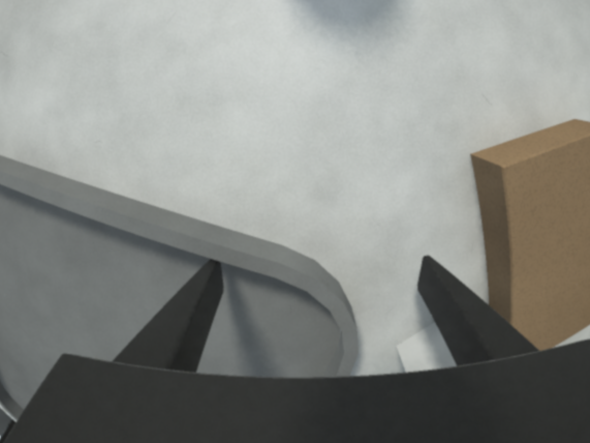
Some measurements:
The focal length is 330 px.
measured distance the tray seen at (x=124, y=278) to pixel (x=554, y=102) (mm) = 233
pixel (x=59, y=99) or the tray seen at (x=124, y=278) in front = pixel (x=59, y=99)
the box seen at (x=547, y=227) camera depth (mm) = 113
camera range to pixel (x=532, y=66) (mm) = 113
